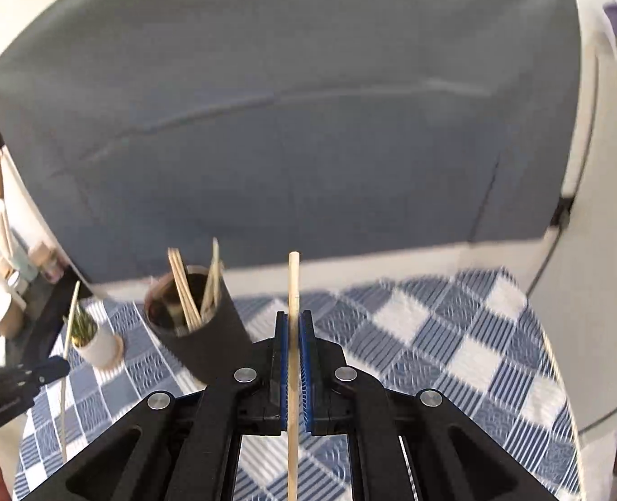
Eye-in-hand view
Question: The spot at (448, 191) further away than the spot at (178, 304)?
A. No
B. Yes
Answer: B. Yes

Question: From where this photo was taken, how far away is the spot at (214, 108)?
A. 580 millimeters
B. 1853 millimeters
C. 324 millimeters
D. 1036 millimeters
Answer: C. 324 millimeters

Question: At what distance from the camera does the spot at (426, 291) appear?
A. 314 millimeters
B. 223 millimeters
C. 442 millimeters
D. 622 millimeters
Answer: C. 442 millimeters

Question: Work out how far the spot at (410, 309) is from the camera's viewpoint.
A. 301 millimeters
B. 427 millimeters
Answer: B. 427 millimeters

